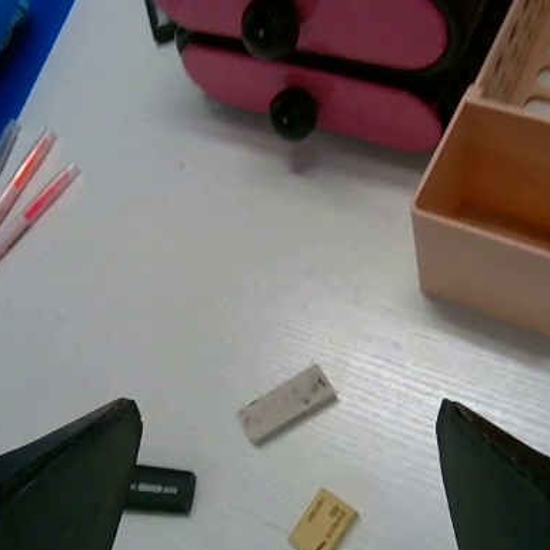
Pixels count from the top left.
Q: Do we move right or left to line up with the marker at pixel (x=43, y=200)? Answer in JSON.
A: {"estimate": "left"}
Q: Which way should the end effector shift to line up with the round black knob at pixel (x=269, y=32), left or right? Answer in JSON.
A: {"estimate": "left"}
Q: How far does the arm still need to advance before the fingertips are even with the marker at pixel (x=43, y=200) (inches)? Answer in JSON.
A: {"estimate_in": 10.1}
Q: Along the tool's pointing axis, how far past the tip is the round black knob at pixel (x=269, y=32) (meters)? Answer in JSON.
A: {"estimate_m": 0.218}
